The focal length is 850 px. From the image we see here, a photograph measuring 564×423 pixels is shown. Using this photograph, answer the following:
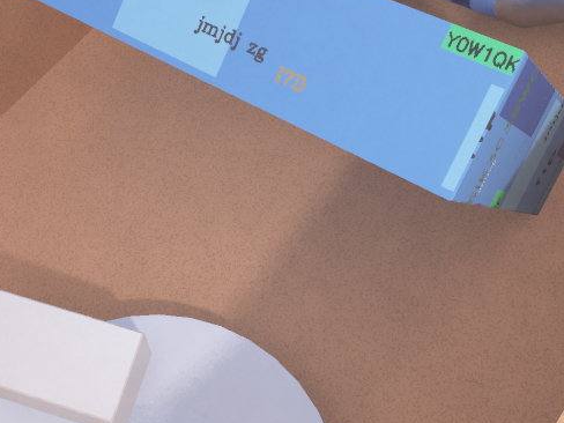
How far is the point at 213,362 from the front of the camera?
42.3cm

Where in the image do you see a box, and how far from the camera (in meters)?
(284, 41), 0.314 meters

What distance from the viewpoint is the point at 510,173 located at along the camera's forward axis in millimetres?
351

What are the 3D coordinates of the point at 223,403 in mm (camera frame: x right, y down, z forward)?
(-29, 94, 418)

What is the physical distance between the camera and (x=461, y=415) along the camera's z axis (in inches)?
16.30

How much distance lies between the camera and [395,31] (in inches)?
11.69

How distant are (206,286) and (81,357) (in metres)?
0.095

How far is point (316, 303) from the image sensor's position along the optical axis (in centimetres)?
45.2

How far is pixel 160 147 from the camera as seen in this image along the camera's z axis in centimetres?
51.9

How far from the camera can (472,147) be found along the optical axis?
28.5 centimetres

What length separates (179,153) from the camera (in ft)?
1.691

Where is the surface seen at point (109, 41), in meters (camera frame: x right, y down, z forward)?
(-0.119, -0.117, 0.574)
